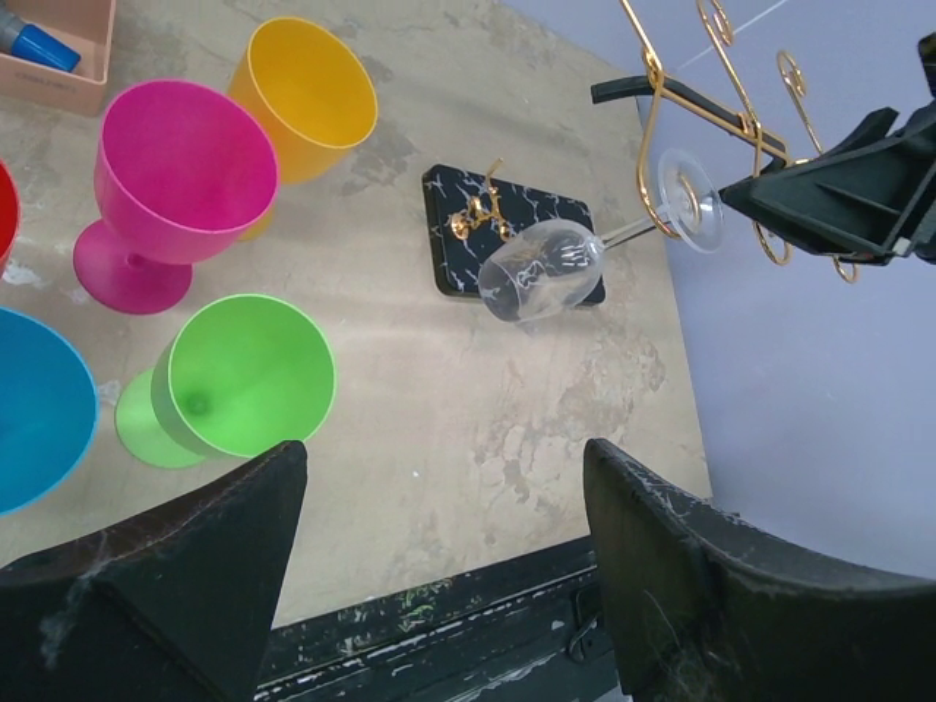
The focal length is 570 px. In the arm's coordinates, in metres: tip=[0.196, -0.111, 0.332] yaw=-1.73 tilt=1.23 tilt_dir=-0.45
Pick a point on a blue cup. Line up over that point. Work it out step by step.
Blue cup: pixel (47, 383)
Spot straight below the gripper: (160, 500)
Offset right in the picture ≈ -0.080 m
Offset up in the picture ≈ 0.044 m
Picture right, in the arm's axes = (cos(yaw), sin(yaw)) = (cos(-1.73), sin(-1.73)) = (-0.159, -0.987)
Picture up, in the arm's axes = (-sin(yaw), cos(yaw)) = (0.987, -0.159)
Move = offset right * picture right + offset up * picture up = -0.080 * (-0.159, -0.987) + 0.044 * (0.987, -0.159) = (0.056, 0.072) m
New position = tip + move = (0.196, -0.111) + (0.056, 0.072) = (0.252, -0.039) m
Distance to move = sqrt(0.056^2 + 0.072^2) = 0.091 m
Lined up before the move (within 0.02 m)? 0.091 >= 0.02, so no
